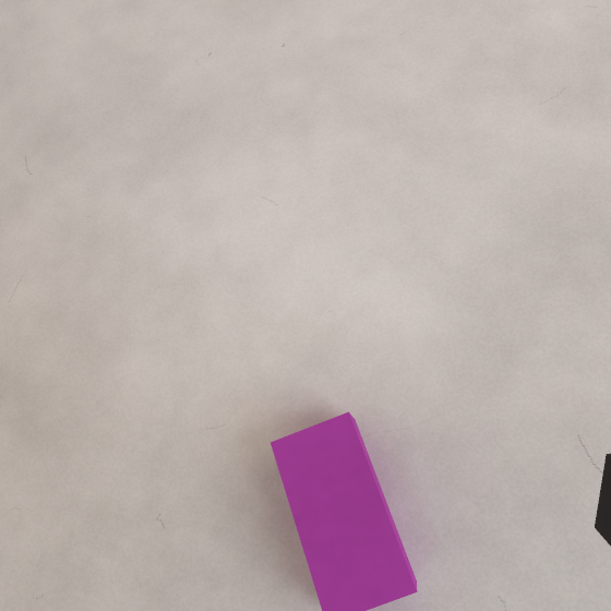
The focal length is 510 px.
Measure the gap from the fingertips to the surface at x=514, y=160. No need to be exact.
131 mm
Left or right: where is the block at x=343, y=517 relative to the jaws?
right
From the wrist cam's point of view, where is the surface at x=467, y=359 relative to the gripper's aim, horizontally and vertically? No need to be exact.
50 mm right, 1 mm up
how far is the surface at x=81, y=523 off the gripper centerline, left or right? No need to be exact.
64 mm left
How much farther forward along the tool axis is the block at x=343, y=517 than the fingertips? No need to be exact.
33 mm
